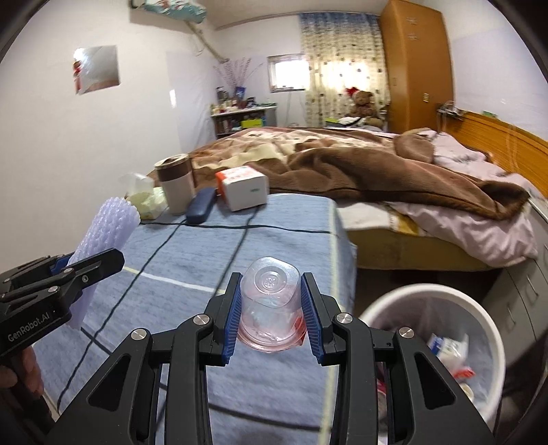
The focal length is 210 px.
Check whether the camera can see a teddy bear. yes
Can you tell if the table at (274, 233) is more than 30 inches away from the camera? no
